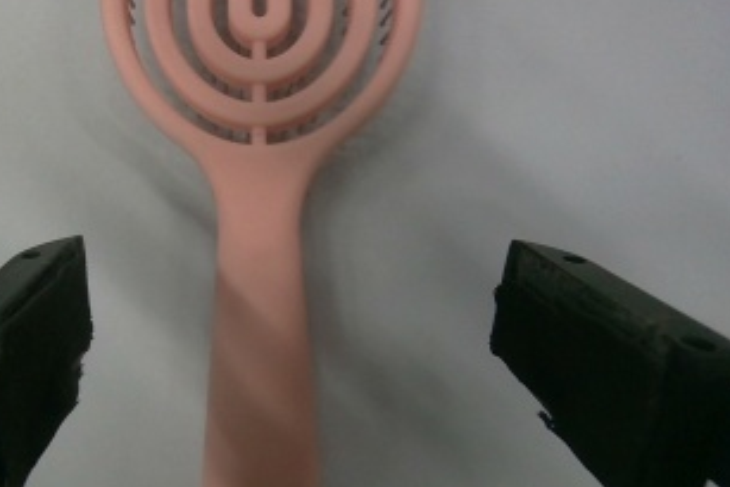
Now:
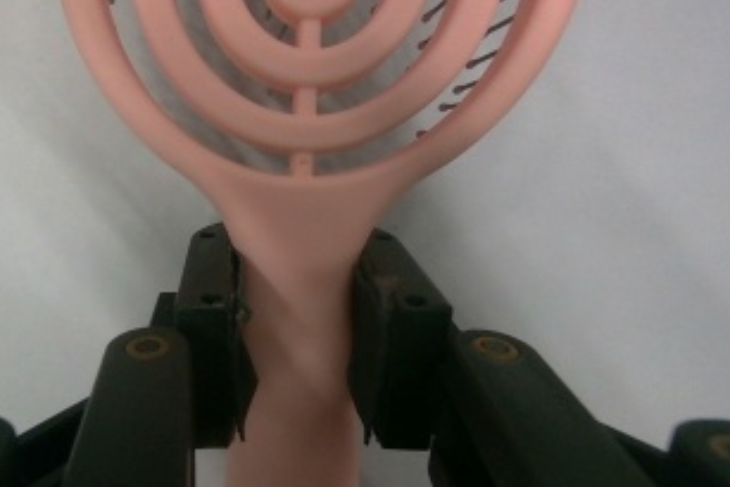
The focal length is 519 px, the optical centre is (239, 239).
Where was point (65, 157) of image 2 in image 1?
[59, 182]
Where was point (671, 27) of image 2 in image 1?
out of view
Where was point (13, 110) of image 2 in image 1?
[20, 155]
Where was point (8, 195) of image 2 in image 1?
[24, 215]
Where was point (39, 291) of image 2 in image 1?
hidden
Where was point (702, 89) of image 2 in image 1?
[558, 38]
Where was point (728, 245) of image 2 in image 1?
[612, 161]
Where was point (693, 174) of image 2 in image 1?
[566, 108]
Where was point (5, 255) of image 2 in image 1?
hidden
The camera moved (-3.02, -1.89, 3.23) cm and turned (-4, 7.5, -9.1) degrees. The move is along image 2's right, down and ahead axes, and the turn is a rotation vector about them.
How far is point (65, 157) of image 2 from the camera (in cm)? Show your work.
In image 1: (59, 182)
Lens distortion: small
With the camera's turn undone = (59, 182) rotated by (4, -7.5, 9.1) degrees = (-8, 105)
Disparity in x = -8 - 65 = -73 px
Pixels from centre = -8 - 239 = -247 px
Depth = (focal length × move right - pixels from centre × move ahead) / disparity = (519 × (-3.02) - (-247) × 3.23) / (-73) = (-1567.38 - (-797.81)) / (-73) = -769.57 / (-73) = 10.5 cm
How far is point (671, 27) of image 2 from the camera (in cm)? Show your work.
In image 1: out of view, so can't triangulate
Depth by eye ≈ 12.3 cm
